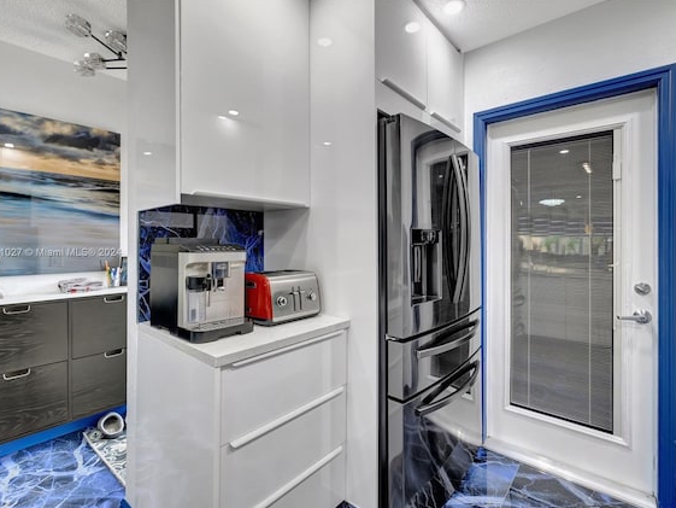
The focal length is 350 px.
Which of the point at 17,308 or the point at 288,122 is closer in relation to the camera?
the point at 288,122

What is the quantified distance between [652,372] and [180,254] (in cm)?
230

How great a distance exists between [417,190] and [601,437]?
1708 millimetres

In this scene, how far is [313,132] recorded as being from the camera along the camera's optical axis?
1750 mm

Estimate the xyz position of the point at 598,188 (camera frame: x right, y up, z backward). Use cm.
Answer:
(143, 36, -187)

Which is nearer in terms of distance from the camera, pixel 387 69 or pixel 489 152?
pixel 387 69

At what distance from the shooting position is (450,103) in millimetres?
2118

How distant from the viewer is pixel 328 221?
1694 mm

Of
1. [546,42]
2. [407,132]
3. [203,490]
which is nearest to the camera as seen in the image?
[203,490]

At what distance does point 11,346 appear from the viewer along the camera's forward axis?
221 centimetres

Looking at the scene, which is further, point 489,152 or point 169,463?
point 489,152

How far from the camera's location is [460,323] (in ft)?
5.99

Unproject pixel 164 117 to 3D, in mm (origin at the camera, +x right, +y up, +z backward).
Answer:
(-655, 516, -1360)

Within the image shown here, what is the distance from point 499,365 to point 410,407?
1011 mm

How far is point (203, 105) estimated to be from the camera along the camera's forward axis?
1.33 m

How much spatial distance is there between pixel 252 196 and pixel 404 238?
67 centimetres

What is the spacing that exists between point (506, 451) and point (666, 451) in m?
0.78

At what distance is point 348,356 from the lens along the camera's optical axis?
5.34ft

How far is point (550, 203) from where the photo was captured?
203cm

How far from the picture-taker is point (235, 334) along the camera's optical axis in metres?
1.38

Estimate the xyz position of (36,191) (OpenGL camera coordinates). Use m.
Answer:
(-2.12, 0.44, -2.57)

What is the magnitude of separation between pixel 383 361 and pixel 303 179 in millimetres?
934

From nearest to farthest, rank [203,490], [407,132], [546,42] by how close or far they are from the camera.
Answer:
1. [203,490]
2. [407,132]
3. [546,42]
